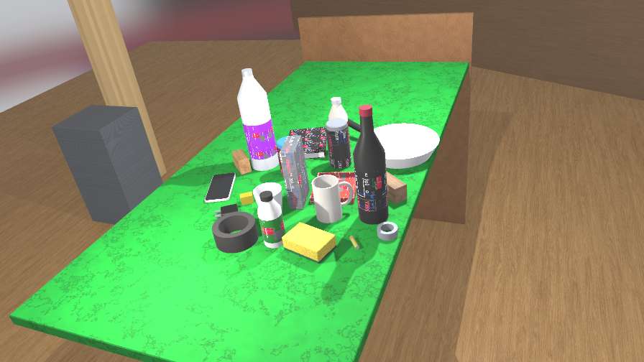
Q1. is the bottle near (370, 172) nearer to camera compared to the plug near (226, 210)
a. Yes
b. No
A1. a.

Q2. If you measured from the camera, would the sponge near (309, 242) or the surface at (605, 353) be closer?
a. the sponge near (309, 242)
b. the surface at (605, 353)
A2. a.

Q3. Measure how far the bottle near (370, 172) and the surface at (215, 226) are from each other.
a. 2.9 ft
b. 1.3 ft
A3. b.

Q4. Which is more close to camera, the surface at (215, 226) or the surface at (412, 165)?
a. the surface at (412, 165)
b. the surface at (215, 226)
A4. b.

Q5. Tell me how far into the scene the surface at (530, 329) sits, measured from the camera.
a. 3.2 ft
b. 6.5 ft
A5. b.

